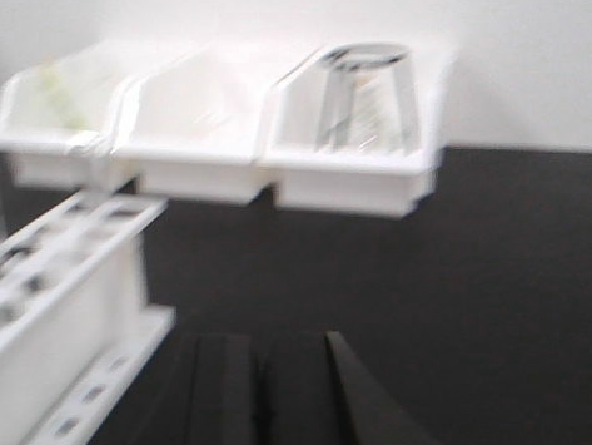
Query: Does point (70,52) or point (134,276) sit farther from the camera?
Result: That's point (70,52).
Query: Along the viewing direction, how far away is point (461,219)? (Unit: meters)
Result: Approximately 0.591 m.
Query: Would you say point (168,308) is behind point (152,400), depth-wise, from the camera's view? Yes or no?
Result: yes
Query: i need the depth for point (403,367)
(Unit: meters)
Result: Its depth is about 0.405 m.
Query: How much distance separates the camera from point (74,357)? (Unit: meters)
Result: Close to 0.368 m.
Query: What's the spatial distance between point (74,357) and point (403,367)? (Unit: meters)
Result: Around 0.205 m.
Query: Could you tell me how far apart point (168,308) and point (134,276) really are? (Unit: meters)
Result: I get 0.077 m.
